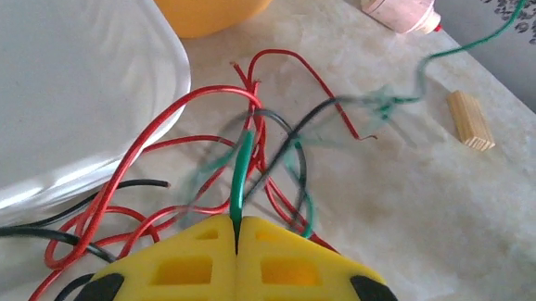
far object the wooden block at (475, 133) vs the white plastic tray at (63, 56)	the wooden block
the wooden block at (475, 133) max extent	6 cm
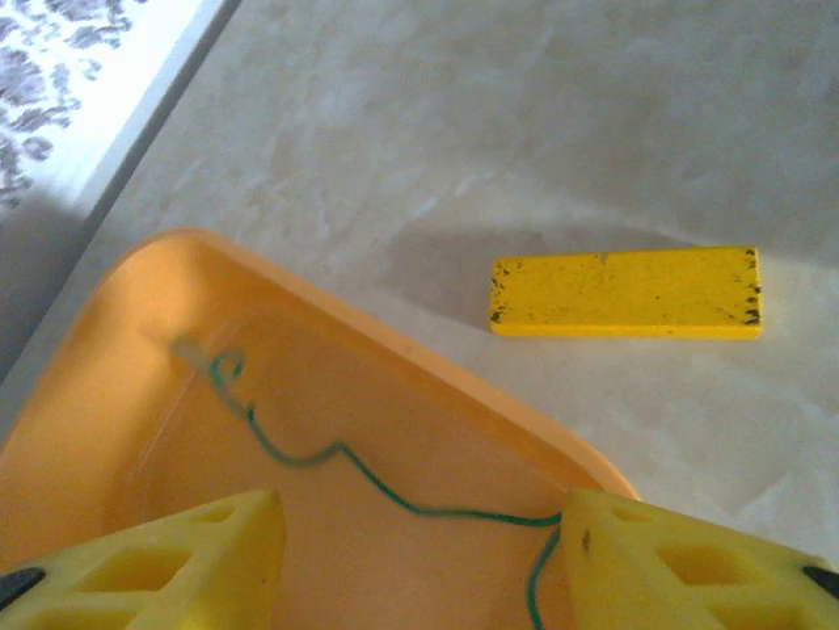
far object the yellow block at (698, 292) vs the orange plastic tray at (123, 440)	the orange plastic tray
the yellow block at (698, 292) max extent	9 cm
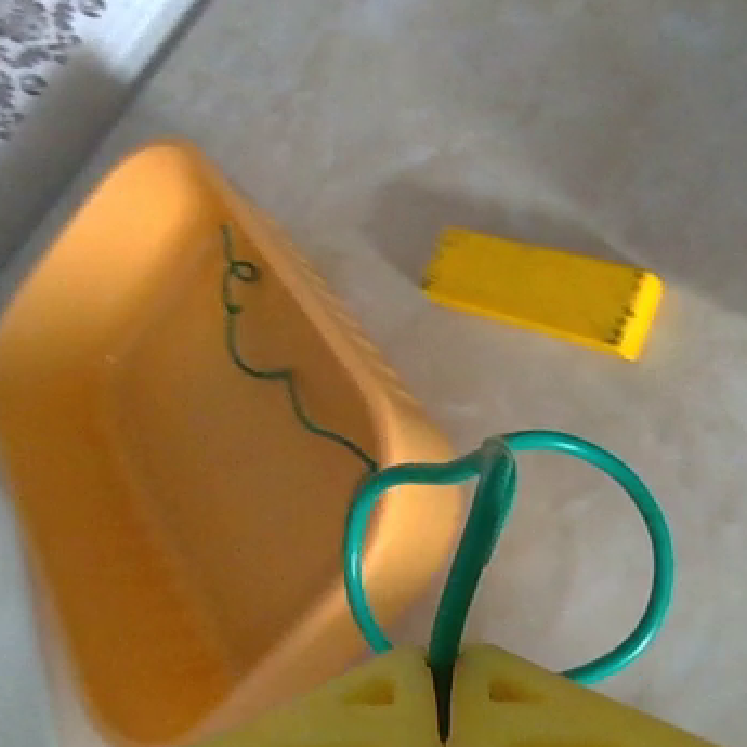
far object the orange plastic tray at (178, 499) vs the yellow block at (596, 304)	the orange plastic tray
